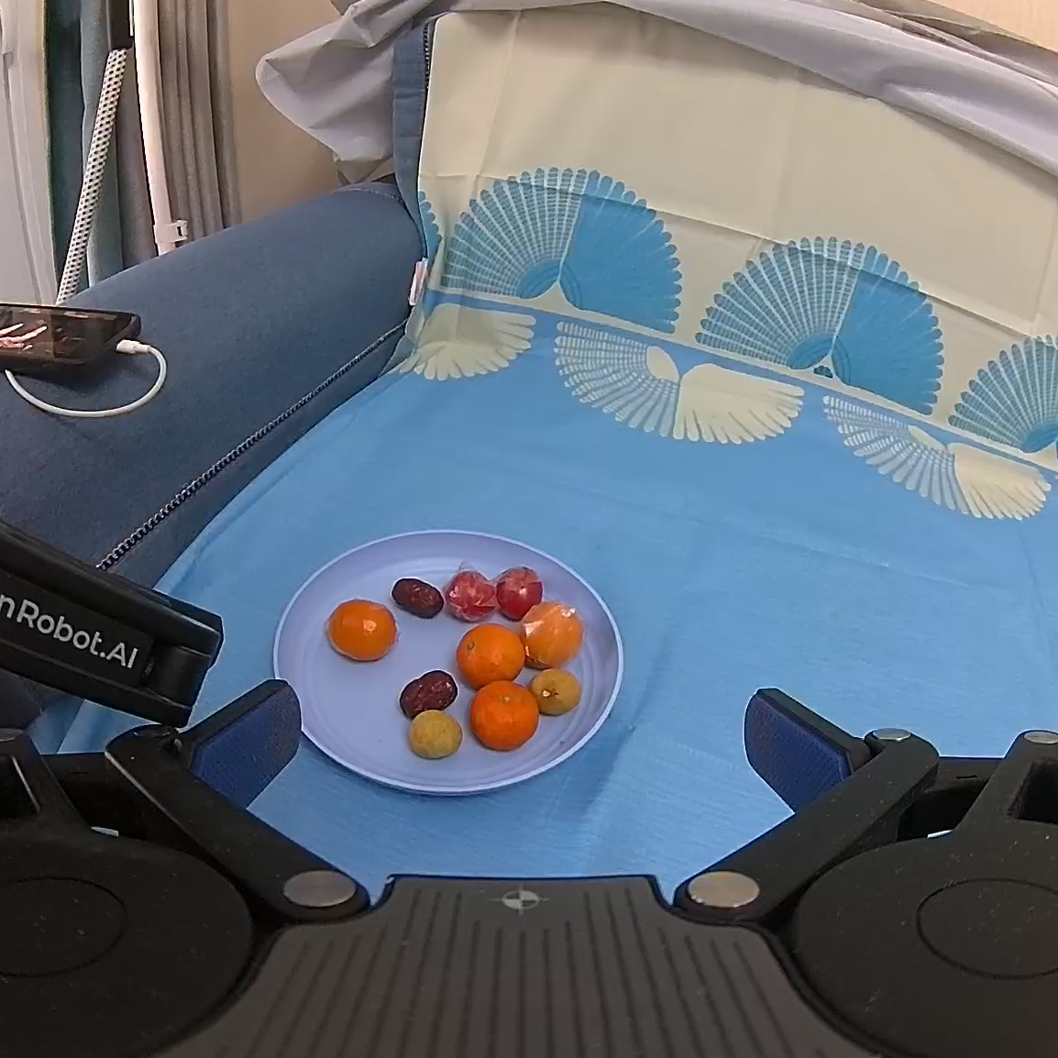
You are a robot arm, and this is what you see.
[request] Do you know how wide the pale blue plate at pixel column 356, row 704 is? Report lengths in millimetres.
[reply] 195 mm
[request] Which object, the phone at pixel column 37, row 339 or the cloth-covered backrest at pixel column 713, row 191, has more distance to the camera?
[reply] the cloth-covered backrest
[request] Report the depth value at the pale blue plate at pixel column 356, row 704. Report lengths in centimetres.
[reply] 35.9 cm
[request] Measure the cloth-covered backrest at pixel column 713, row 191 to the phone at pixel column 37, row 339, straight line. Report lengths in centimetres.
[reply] 61.2 cm
